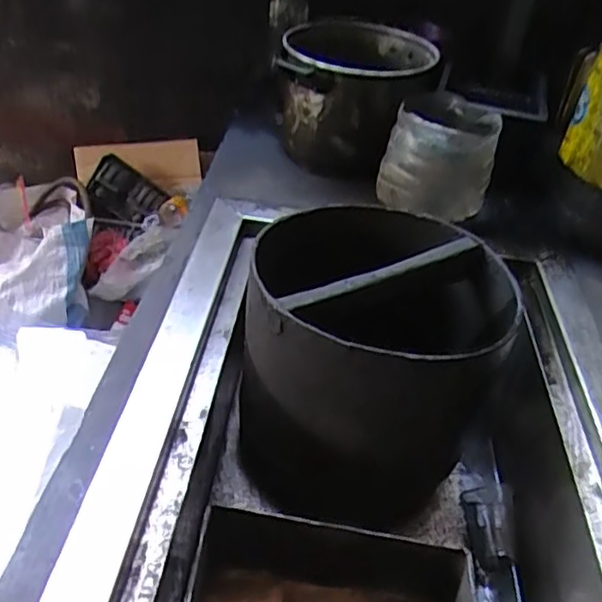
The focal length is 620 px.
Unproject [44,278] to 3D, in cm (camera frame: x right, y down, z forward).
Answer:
(-56.8, -5.0, 137.4)

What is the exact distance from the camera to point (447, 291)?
2.376 feet

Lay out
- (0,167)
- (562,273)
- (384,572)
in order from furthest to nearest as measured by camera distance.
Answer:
1. (0,167)
2. (562,273)
3. (384,572)

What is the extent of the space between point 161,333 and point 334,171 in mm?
492

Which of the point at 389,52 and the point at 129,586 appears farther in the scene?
the point at 389,52

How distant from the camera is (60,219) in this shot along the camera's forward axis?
1531 millimetres

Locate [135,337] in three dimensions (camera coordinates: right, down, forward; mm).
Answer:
(-178, 39, 669)

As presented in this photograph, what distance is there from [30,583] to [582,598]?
490mm

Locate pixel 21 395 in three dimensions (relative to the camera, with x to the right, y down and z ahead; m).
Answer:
(-0.594, 0.202, 1.321)

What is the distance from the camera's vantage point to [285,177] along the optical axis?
1.067m

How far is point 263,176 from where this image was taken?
1.053 meters

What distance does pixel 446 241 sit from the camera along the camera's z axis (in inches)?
29.66

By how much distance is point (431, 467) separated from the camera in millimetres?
726

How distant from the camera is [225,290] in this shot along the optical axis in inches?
31.36

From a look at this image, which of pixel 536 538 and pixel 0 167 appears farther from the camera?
pixel 0 167

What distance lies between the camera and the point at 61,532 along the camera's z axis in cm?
50.7

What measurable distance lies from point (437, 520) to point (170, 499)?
1.238 feet

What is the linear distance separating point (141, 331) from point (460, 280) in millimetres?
370

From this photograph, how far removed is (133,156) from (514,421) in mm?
1115

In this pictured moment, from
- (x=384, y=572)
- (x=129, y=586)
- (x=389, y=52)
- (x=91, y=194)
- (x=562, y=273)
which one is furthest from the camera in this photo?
(x=91, y=194)

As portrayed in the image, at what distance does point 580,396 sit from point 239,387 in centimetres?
43.4

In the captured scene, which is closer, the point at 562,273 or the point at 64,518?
the point at 64,518

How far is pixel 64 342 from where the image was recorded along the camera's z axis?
125.2cm
